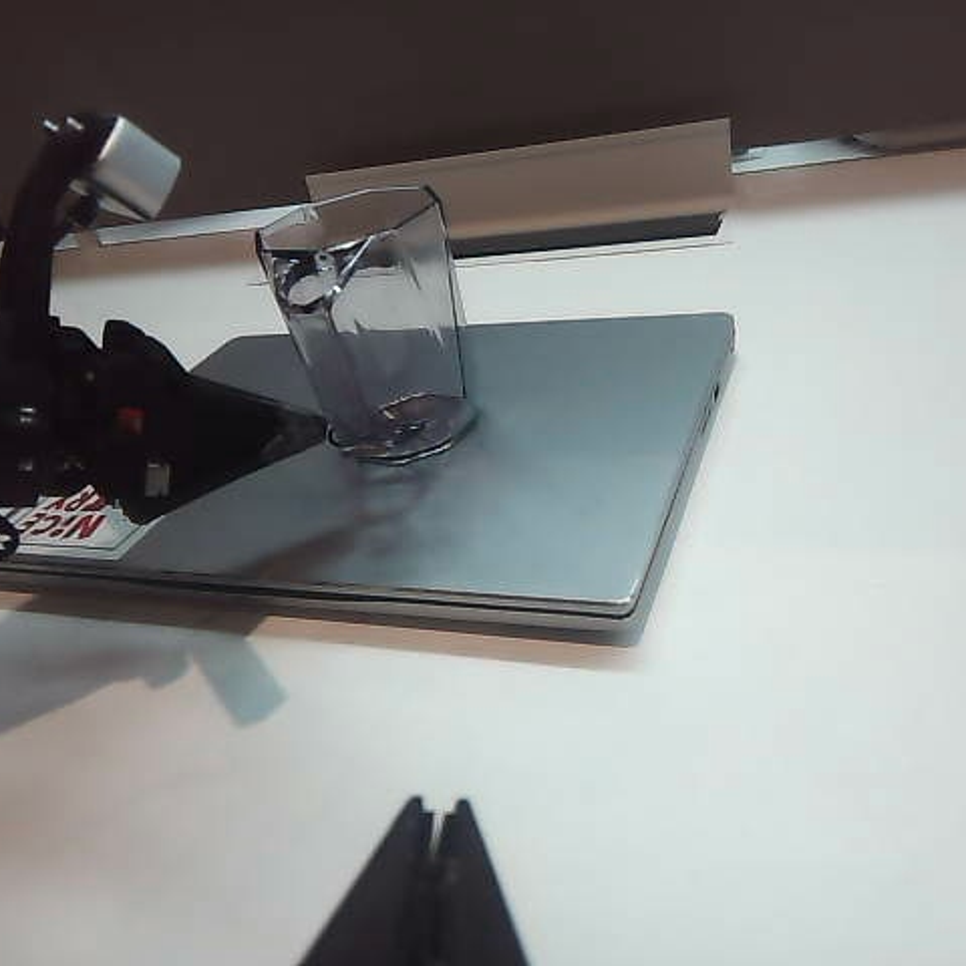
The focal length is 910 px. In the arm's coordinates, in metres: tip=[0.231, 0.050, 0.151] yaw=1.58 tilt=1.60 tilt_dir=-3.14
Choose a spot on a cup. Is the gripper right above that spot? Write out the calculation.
Cup: at (361, 276)
Going straight down, the gripper lands: below the image
Error right in the image ≈ -0.064 m
Error up in the image ≈ 0.278 m
Image right, in the arm's axes = (cos(yaw), sin(yaw)) = (cos(1.58), sin(1.58)) = (-0.009, 1.000)
Image up, in the arm's axes = (-sin(yaw), cos(yaw)) = (-1.000, -0.009)
Move = error right × image right + error up × image up = -0.064 × (-0.009, 1.000) + 0.278 × (-1.000, -0.009) = (-0.277, -0.067) m
Goal = tip + move = (0.231, 0.050) + (-0.277, -0.067) = (-0.046, -0.017) m
Length of the move = √((-0.277)² + (-0.067)²) = 0.285 m
Lined up (within 0.02 m)? 0.285 ≥ 0.02, so no
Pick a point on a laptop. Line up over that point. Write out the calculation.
Laptop: at (540, 524)
Going straight down, the gripper lands: below the image
Error right in the image ≈ -0.011 m
Error up in the image ≈ 0.231 m
Image right, in the arm's axes = (cos(yaw), sin(yaw)) = (cos(1.58), sin(1.58)) = (-0.009, 1.000)
Image up, in the arm's axes = (-sin(yaw), cos(yaw)) = (-1.000, -0.009)
Move = error right × image right + error up × image up = -0.011 × (-0.009, 1.000) + 0.231 × (-1.000, -0.009) = (-0.231, -0.013) m
Goal = tip + move = (0.231, 0.050) + (-0.231, -0.013) = (0.000, 0.037) m
Length of the move = √((-0.231)² + (-0.013)²) = 0.231 m
Already lined up (within 0.02 m)? 0.231 ≥ 0.02, so no
